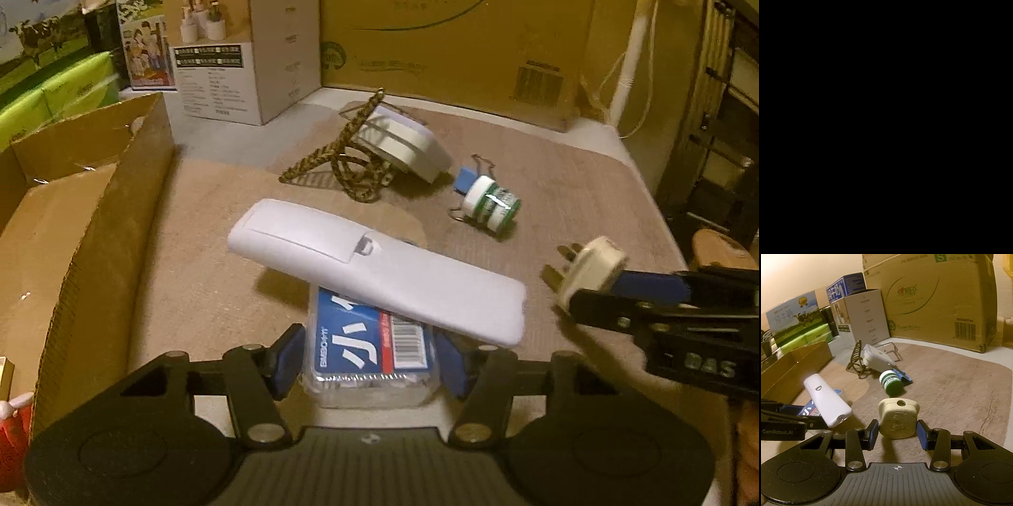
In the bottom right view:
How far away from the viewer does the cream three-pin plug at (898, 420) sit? Approx. 13.1 centimeters
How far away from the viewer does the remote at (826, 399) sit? Approx. 17.4 centimeters
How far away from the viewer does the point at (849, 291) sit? Approx. 46.0 centimeters
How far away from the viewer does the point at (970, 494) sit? Approx. 3.2 centimeters
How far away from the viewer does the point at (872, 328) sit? Approx. 44.0 centimeters
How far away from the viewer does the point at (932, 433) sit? Approx. 9.3 centimeters
